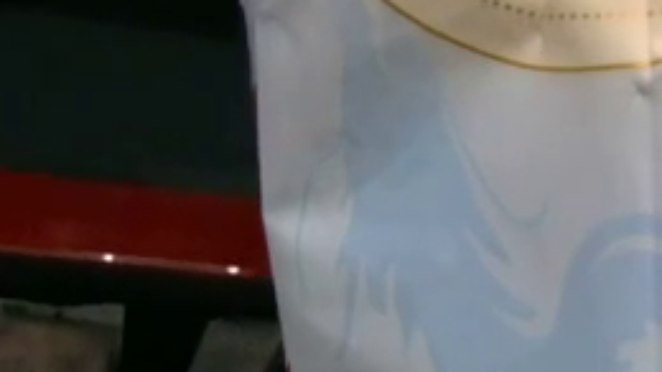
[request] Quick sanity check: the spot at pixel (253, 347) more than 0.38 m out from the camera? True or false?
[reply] True
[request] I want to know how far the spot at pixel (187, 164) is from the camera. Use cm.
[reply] It's about 43.7 cm away.
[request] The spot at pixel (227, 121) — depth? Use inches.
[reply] I'd estimate 18.4 in.
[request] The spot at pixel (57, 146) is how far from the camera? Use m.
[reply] I'd say 0.445 m.
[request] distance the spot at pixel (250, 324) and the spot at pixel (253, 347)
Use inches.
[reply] About 1.2 in.
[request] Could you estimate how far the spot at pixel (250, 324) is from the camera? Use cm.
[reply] About 82.5 cm from the camera.
